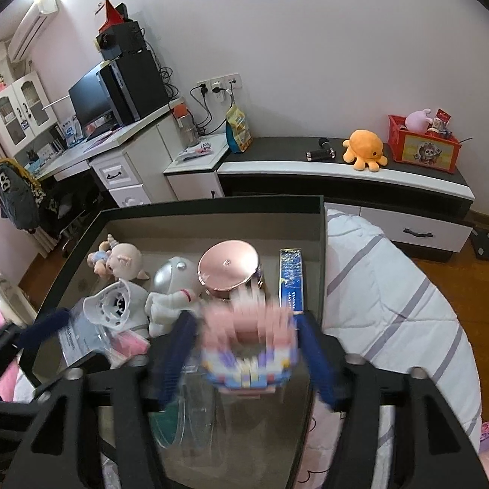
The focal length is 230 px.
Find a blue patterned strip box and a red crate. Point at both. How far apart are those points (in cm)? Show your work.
Blue patterned strip box: at (291, 280), depth ≈ 18.7 cm
Red crate: at (424, 143), depth ≈ 66.4 cm
Gap in the image plane ≈ 87.2 cm
Depth gap = 66.4 - 18.7 = 47.7 cm
Distance = √(gap in the image plane² + depth gap²) = √(87.2² + 47.7²) = 99.4 cm
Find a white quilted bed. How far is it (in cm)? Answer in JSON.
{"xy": [392, 301], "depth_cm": 16.6}
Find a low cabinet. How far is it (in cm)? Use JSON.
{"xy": [343, 173], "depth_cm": 79.5}
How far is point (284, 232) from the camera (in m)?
0.22
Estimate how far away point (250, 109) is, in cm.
104.9
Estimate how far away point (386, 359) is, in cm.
14.0
